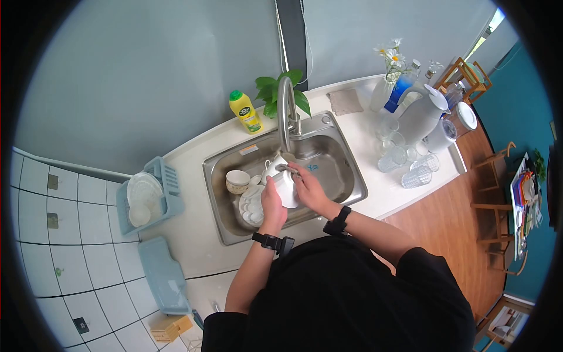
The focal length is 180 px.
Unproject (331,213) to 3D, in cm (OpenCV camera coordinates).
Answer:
(11.3, 6.8, 44.0)

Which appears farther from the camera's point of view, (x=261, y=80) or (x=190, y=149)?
(x=190, y=149)

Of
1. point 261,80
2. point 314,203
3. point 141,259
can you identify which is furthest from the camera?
point 141,259

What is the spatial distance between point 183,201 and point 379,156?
0.867 metres

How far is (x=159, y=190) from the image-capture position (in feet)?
2.173

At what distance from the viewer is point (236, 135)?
0.725 m

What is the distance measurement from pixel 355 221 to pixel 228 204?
640 millimetres

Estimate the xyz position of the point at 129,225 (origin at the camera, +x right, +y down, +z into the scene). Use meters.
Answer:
(-0.803, 0.204, 0.647)

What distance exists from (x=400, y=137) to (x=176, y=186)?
37.74 inches

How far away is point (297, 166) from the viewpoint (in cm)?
49.3

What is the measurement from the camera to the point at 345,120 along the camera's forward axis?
2.253 ft

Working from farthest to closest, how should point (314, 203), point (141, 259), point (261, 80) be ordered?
point (141, 259) → point (261, 80) → point (314, 203)

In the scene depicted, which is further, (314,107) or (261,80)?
(314,107)

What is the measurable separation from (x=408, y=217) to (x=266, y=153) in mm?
1298

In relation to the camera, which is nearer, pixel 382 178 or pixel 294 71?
pixel 294 71

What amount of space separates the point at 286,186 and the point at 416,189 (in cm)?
54.9

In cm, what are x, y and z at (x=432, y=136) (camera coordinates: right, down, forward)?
(64.2, -21.6, 57.9)

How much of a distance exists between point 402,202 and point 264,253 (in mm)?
550

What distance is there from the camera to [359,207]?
0.632m

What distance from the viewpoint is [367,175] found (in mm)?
655

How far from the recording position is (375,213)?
1.992 feet

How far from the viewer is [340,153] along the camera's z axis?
736 mm

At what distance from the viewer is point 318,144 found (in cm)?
81.1
